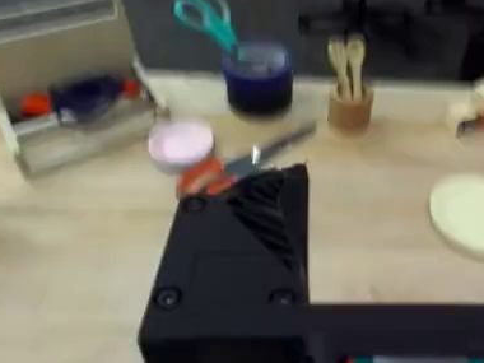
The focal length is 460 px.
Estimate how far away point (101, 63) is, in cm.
63.0
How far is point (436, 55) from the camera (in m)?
2.527
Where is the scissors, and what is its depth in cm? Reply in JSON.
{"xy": [214, 175], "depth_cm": 55.3}
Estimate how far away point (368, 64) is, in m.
2.422
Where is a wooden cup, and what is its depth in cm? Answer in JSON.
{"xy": [350, 112], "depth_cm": 61.1}
